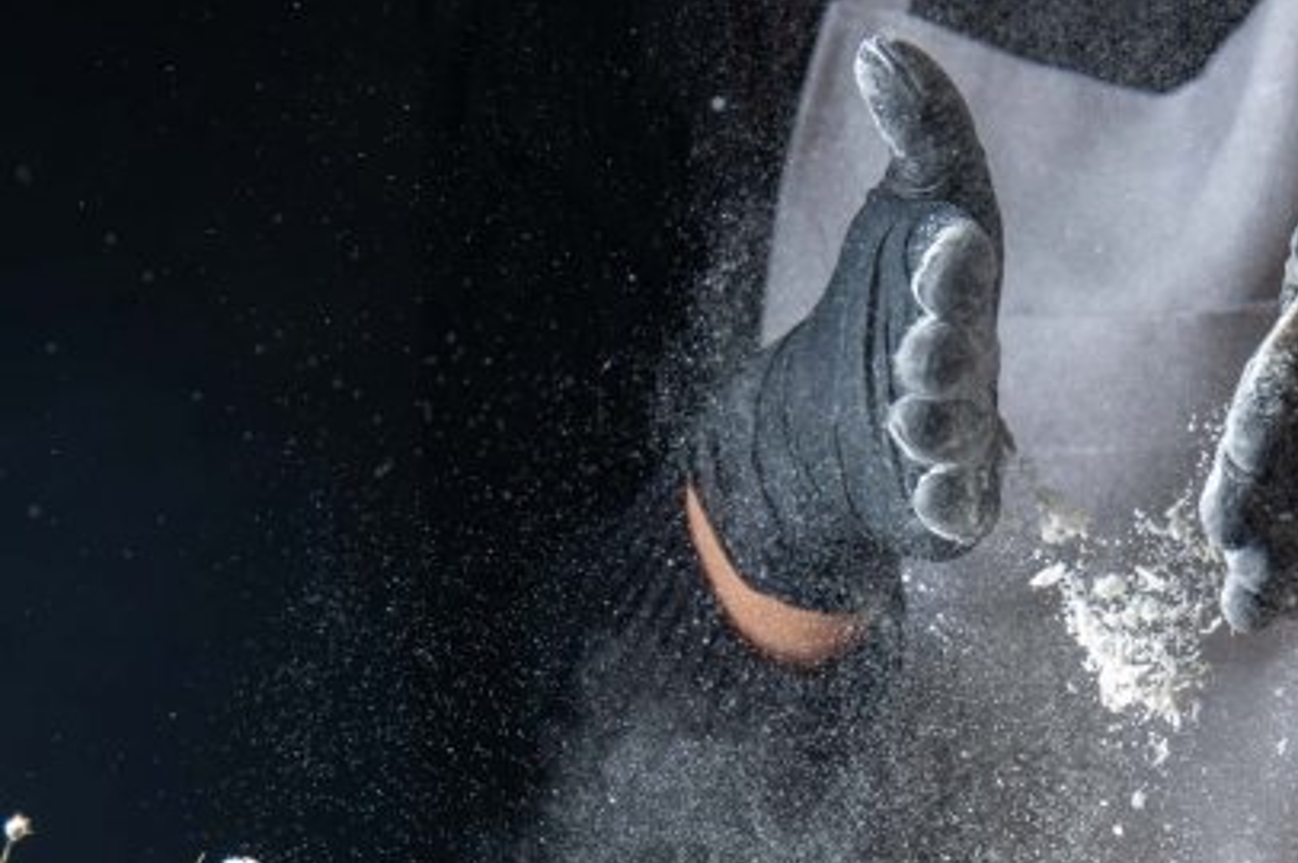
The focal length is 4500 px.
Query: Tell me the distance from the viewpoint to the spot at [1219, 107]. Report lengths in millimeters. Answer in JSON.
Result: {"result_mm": 1825}
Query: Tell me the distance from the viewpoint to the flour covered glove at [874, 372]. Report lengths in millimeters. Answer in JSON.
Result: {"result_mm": 1525}
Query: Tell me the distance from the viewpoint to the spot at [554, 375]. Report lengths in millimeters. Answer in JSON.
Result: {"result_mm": 1799}
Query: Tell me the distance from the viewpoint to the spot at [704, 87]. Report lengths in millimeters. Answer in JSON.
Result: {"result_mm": 1840}
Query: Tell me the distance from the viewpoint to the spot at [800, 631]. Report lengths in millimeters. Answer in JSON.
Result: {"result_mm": 1737}
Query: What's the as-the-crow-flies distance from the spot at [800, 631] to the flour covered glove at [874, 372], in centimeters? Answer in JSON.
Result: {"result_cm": 22.5}
